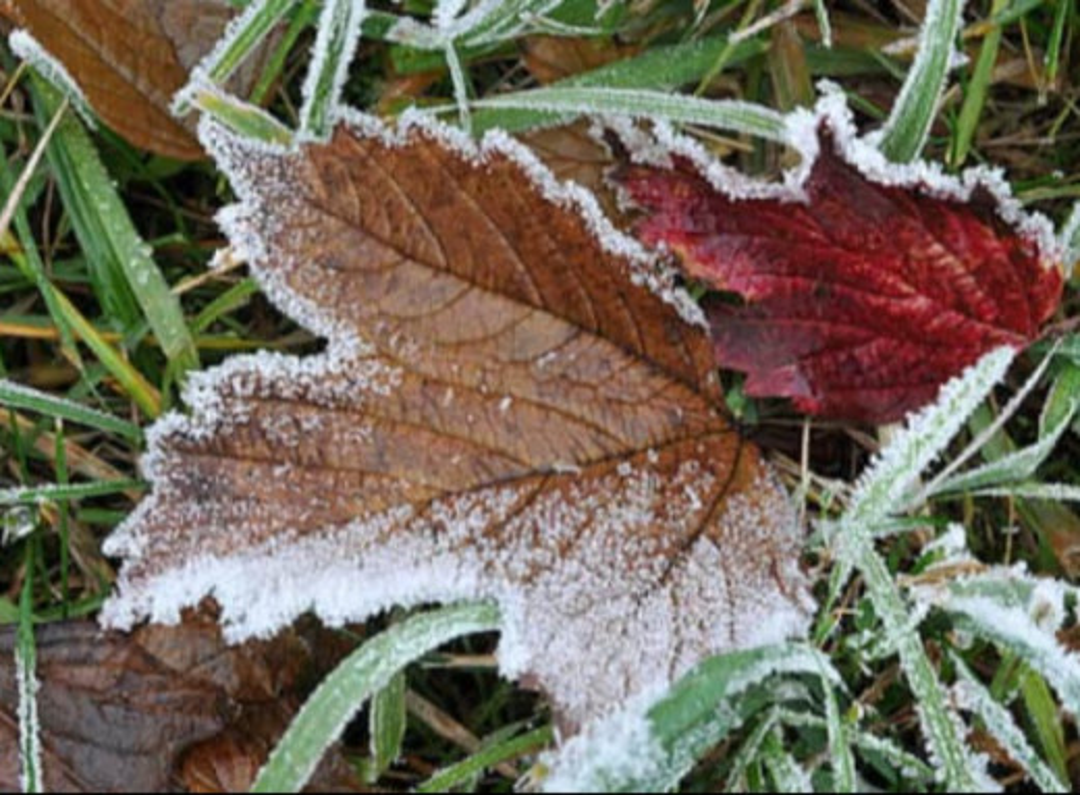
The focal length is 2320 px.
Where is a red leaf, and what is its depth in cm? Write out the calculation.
Pixel: (850, 283)
Edge pixels: (638, 233), (1045, 320)
Apparent size = sqrt((1045 - 638)^2 + (320 - 233)^2) = 416 px
Actual size: about 4.5 cm
Distance = focal length * actual size / apparent size = 2320 * 4.5 / 416 = 25.1 cm
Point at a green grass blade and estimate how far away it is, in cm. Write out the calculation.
Pixel: (644, 108)
Edge pixels: (478, 100), (781, 121)
Apparent size = sqrt((781 - 478)^2 + (121 - 100)^2) = 304 px
Actual size: about 3.3 cm
Distance = focal length * actual size / apparent size = 2320 * 3.3 / 304 = 25.2 cm
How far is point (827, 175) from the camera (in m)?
0.25
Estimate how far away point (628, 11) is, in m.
0.27
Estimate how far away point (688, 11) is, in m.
0.27
